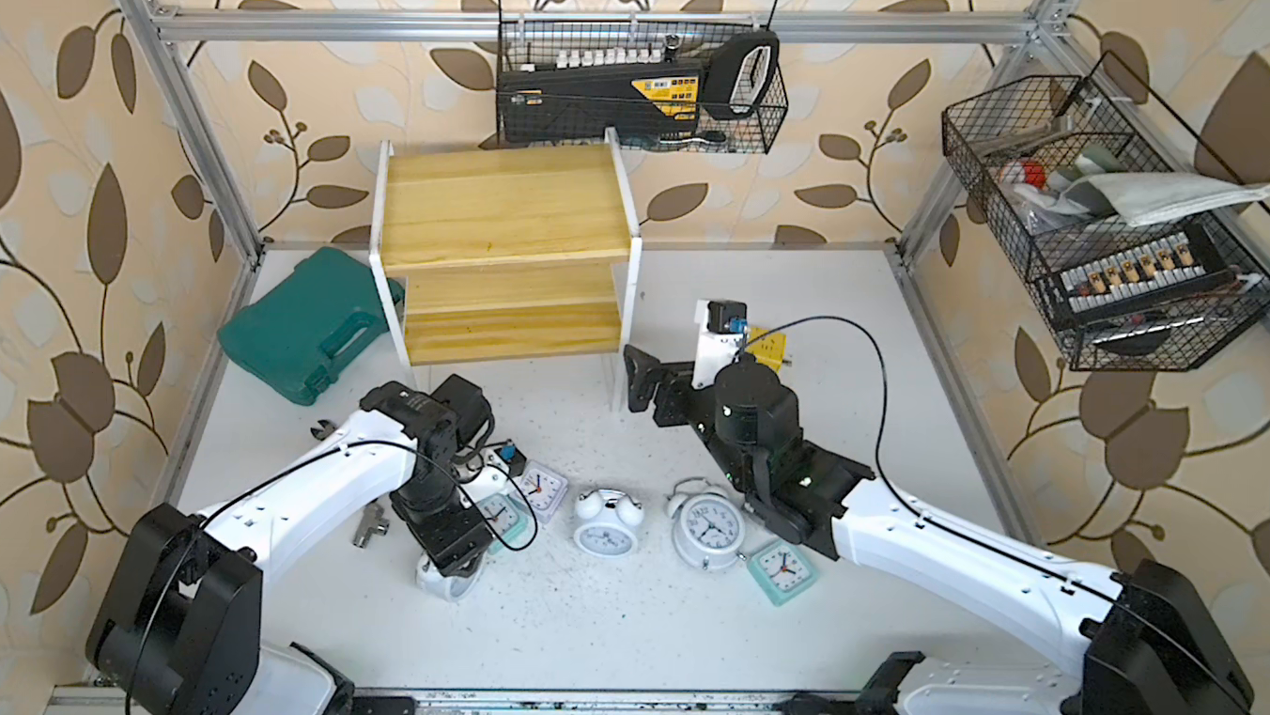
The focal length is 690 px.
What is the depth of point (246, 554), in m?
0.446
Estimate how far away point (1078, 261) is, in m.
0.733
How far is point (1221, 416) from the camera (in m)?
0.711
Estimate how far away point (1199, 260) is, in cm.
65.5
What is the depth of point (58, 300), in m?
0.791
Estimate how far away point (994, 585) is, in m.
0.476
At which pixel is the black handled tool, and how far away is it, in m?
(728, 56), 0.841 m
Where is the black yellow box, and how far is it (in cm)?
(569, 101), 84.6 cm
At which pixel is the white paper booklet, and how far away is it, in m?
(1138, 199), 0.647 m
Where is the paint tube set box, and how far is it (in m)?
(1167, 266), 0.668 m
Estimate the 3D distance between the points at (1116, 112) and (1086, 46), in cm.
14.7
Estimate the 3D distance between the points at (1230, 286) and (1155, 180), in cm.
12.3
